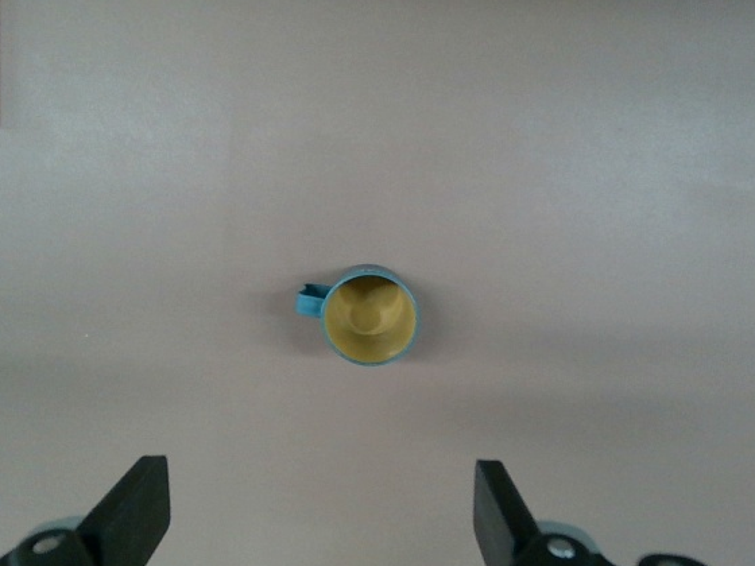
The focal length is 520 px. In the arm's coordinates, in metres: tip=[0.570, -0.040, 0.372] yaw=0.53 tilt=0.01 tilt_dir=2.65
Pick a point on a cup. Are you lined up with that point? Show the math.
Cup: at (371, 316)
Going straight down, the gripper lands at: (347, 300)
Gap right in the image ~ 0.023 m
Gap up in the image ~ -0.016 m
Image right, in the arm's axes = (cos(yaw), sin(yaw)) = (cos(0.53), sin(0.53)) = (0.863, 0.506)
Image up, in the arm's axes = (-sin(yaw), cos(yaw)) = (-0.506, 0.863)
Move = gap right * image right + gap up * image up = 0.023 * (0.863, 0.506) + (-0.016) * (-0.506, 0.863) = (0.028, -0.002) m
New position = tip + move = (0.570, -0.040) + (0.028, -0.002) = (0.598, -0.042) m
Length of the move = sqrt(0.028**2 + (-0.002)**2) = 0.028 m
Lined up (within 0.02 m)? 0.028 >= 0.02, so no
